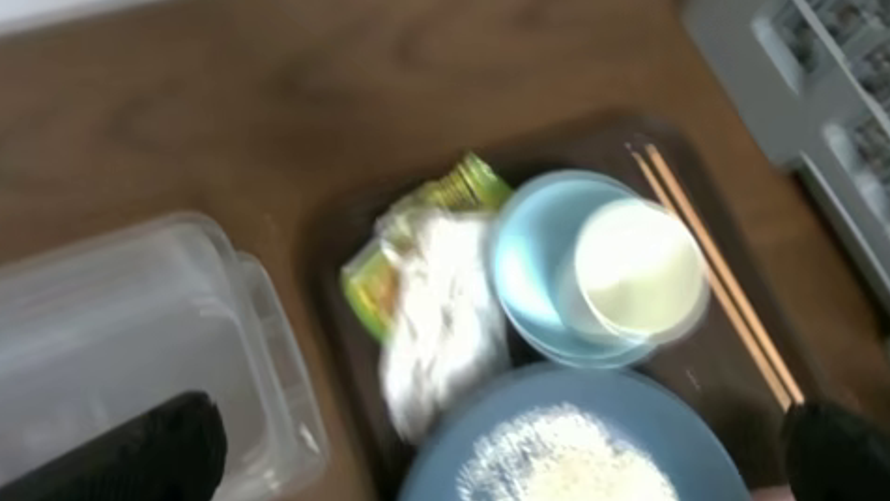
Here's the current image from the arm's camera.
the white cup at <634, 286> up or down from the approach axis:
down
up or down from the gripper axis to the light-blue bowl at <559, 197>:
down
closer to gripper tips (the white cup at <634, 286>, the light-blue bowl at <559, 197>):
the white cup
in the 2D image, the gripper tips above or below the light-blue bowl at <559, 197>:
below
